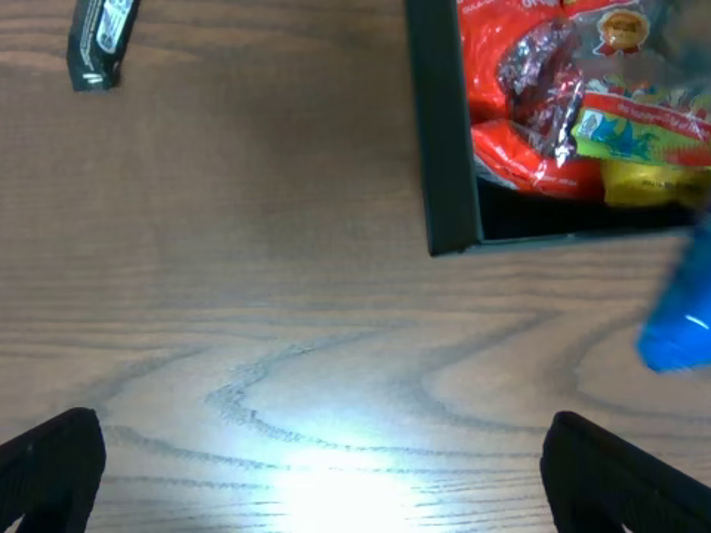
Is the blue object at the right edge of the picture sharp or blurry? Blurry
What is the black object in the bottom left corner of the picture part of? Gripper
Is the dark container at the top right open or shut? Open
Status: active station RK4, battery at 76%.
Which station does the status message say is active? The active station is RK4.
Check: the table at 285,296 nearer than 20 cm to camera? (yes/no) No
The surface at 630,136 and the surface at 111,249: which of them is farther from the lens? The surface at 111,249
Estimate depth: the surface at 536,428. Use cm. 30.8 cm
